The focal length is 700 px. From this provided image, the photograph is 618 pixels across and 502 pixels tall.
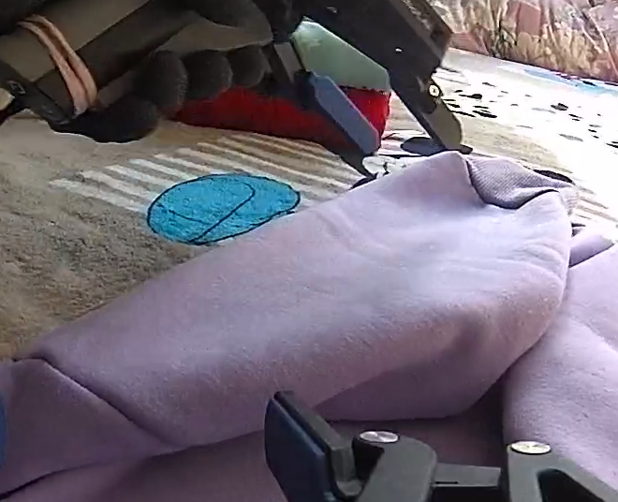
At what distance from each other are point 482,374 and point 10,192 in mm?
290

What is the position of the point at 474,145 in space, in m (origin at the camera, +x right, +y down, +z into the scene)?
(0.154, -0.094, 0.624)

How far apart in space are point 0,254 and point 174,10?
14.5 centimetres

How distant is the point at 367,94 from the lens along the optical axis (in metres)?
0.57

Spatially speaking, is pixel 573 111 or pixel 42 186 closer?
pixel 42 186

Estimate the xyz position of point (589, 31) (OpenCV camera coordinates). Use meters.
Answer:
(0.619, -0.448, 1.353)

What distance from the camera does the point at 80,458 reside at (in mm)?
158

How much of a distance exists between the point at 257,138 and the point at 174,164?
10.5cm

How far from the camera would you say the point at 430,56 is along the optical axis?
0.30 m

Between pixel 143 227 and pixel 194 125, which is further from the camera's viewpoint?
pixel 194 125

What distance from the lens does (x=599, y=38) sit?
134.1cm

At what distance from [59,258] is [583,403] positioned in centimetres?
23.4

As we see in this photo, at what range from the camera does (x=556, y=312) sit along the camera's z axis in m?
0.25

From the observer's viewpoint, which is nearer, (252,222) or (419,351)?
(419,351)

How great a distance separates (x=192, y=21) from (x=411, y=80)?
10.6 centimetres

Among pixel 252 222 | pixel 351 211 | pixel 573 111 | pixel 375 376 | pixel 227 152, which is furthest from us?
pixel 573 111

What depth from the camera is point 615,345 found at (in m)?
0.24

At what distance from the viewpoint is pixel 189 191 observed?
0.42 metres

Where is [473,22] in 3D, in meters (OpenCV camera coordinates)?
(0.375, -0.483, 1.438)

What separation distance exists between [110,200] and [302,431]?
30.0 centimetres

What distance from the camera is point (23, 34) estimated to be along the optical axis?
22.9 centimetres

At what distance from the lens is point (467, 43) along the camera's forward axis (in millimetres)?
1440

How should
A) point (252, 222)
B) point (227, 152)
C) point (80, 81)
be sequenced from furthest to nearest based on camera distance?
point (227, 152) → point (252, 222) → point (80, 81)
